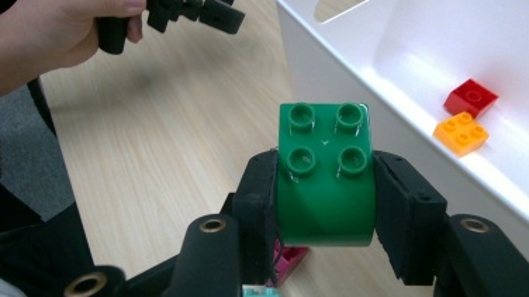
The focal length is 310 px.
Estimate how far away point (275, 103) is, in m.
0.331
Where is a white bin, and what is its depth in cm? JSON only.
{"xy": [428, 37], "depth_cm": 31.2}
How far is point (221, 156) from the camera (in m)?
0.304
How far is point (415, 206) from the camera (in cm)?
7.1
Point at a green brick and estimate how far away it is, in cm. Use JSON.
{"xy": [325, 175], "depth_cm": 9.6}
